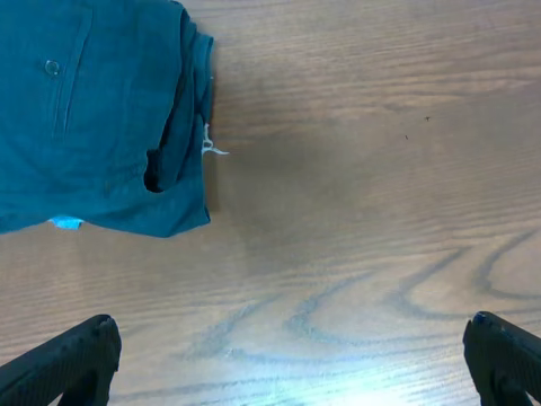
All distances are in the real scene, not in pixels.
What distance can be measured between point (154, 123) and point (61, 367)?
318 mm

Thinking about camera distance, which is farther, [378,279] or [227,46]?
[227,46]

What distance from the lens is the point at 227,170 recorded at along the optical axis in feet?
1.44

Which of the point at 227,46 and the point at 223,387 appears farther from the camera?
the point at 227,46

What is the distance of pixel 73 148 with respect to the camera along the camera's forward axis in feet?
1.19

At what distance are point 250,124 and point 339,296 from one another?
0.749 feet

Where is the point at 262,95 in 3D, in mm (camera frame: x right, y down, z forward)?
(-10, -135, 462)

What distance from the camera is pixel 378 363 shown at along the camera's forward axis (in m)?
0.38

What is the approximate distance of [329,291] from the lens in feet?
1.30

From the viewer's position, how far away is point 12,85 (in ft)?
1.20

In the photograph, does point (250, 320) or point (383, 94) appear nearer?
point (250, 320)

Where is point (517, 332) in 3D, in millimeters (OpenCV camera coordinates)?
(53, 28, 75)

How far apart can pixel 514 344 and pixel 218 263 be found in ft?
1.18

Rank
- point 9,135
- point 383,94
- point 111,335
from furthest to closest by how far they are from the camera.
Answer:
1. point 383,94
2. point 9,135
3. point 111,335

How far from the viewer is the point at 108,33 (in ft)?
1.24

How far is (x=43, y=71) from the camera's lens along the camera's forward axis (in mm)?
368

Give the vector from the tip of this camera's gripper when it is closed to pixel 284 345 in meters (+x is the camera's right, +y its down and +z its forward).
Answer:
(0.010, 0.117, 0.291)

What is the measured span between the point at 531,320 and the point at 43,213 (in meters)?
0.51

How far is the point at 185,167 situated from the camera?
0.37m

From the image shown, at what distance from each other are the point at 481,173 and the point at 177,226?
1.157 feet

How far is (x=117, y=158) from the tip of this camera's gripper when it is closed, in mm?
310

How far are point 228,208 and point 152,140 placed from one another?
11.6cm

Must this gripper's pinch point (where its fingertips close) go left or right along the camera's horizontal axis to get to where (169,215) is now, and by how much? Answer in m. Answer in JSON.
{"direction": "left", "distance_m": 0.104}

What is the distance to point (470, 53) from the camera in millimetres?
460

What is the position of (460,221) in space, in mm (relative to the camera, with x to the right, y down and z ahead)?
(219, 21, 407)

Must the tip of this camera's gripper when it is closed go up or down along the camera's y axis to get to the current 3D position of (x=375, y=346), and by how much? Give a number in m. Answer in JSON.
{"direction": "down", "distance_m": 0.118}

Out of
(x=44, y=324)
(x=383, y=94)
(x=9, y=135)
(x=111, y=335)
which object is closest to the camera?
(x=111, y=335)
